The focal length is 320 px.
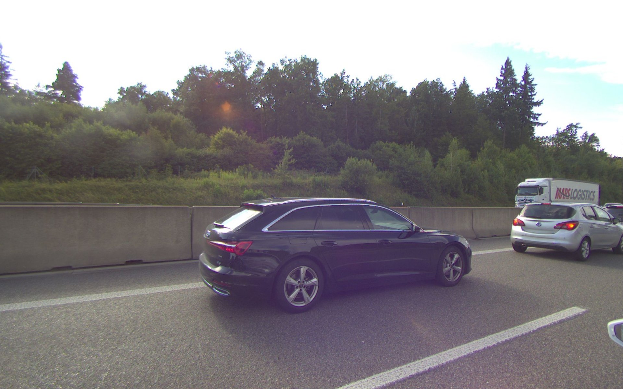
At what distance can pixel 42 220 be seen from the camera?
19.8ft

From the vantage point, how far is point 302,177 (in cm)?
3688

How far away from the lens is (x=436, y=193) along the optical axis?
142 feet

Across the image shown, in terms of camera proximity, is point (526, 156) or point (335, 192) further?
point (526, 156)

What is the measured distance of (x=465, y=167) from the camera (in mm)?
48626

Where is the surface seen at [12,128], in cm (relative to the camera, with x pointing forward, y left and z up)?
(2718, 2562, 560)

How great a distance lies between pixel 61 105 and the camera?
1920 inches

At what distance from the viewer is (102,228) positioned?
650 cm

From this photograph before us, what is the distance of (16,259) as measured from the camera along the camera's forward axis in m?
5.78

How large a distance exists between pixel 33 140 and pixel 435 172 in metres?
45.5

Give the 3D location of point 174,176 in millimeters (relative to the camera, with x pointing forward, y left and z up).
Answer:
(32573, 14226, 2035)

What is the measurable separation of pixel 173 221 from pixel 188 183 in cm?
2321

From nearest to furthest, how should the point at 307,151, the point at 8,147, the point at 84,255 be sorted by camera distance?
1. the point at 84,255
2. the point at 8,147
3. the point at 307,151

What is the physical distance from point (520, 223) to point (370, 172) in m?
29.2

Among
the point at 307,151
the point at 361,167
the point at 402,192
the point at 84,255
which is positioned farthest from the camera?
the point at 307,151

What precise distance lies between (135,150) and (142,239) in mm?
30684

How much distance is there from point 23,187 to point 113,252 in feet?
75.1

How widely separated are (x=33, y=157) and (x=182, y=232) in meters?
29.9

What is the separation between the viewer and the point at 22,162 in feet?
89.4

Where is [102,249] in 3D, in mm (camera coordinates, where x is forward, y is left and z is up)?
(6442, 4265, -1021)

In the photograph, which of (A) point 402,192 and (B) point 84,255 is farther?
(A) point 402,192

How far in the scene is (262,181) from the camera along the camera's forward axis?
33.1m
